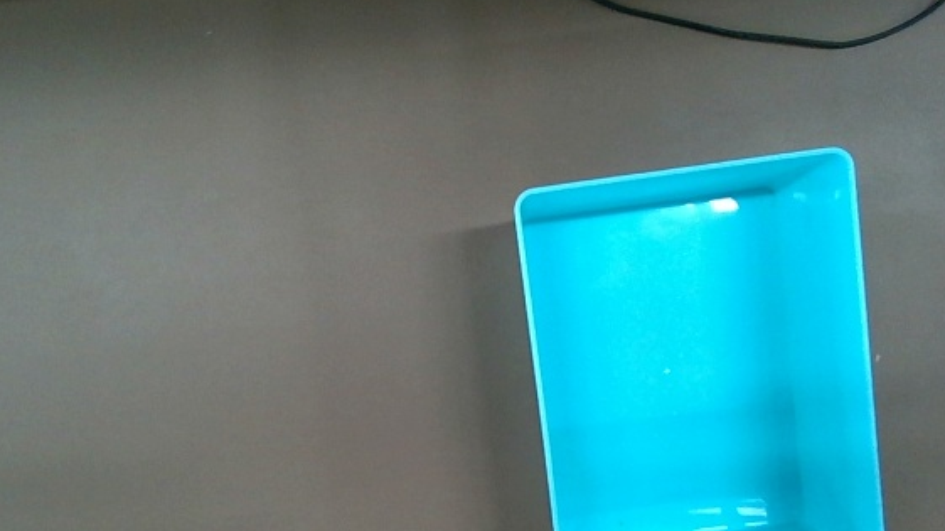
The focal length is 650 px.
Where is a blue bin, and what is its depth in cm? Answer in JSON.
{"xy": [698, 317], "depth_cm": 56.6}
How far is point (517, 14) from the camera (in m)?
0.551
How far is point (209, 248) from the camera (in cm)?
57.5
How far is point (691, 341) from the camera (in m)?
0.567
